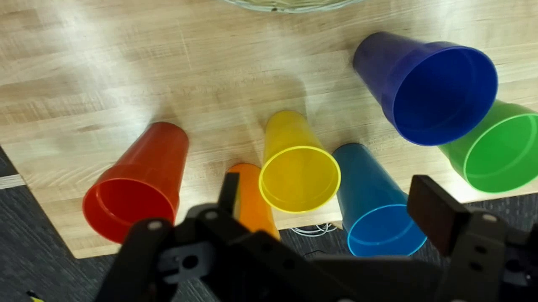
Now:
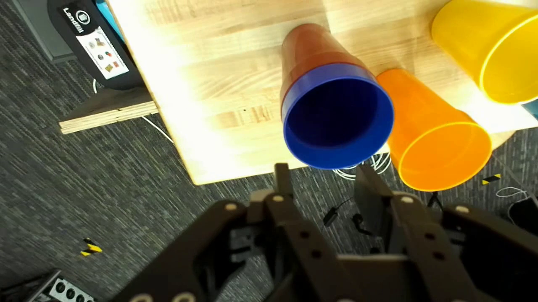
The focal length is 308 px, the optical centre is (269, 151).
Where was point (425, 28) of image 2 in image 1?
[261, 132]
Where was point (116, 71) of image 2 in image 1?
hidden
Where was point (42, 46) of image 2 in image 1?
out of view
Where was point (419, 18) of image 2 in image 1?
[254, 125]
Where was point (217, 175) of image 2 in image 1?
[93, 250]
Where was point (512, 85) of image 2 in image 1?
[304, 194]
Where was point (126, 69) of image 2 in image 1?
hidden
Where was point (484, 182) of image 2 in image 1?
hidden
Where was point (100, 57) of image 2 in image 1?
hidden
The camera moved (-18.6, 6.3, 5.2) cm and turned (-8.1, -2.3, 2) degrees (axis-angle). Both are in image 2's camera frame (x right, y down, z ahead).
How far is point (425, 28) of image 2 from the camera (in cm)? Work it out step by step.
Match in image 1: (261, 132)
Lens distortion: small
Corrected for the turn = (261, 132) rotated by (8.1, 2.3, -2) degrees = (272, 88)
Shift in x = 272 - 425 = -153 px
Pixels from centre = 272 - 269 = 3 px
Depth = (focal length × move right - pixels from centre × move ahead) / shift = (308 × (-18.6) - 3 × 5.2) / (-153) = (-5728.8 - 15.6) / (-153) = -5744.4 / (-153) = 37.5 cm
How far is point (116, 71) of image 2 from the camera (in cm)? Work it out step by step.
Match in image 1: hidden, so can't triangulate
Estimated depth ≈ 87.8 cm
